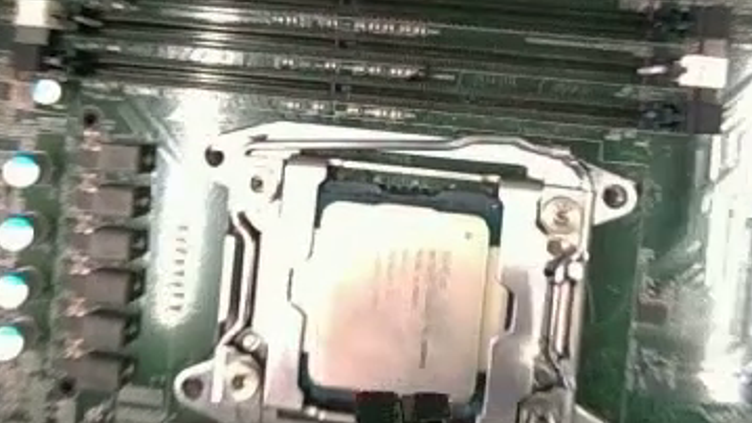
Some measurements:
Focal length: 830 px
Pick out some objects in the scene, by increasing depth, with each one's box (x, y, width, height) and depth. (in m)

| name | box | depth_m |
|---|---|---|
| cylindrical capacitor | [31, 77, 32, 30] | 0.196 |
| cylindrical capacitor | [2, 153, 40, 35] | 0.196 |

